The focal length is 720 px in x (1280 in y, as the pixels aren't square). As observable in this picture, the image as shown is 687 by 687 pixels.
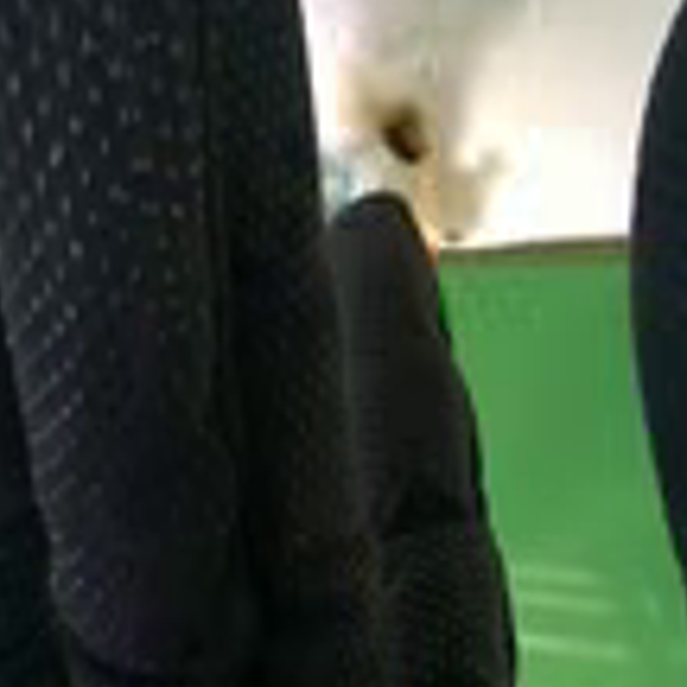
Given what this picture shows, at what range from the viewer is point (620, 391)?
112.9 centimetres

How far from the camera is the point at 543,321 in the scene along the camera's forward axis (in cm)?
115.9

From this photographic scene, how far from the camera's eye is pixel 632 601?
3.655 ft

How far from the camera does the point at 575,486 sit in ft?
3.739

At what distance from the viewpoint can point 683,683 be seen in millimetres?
1092

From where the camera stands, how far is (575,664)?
3.712 ft
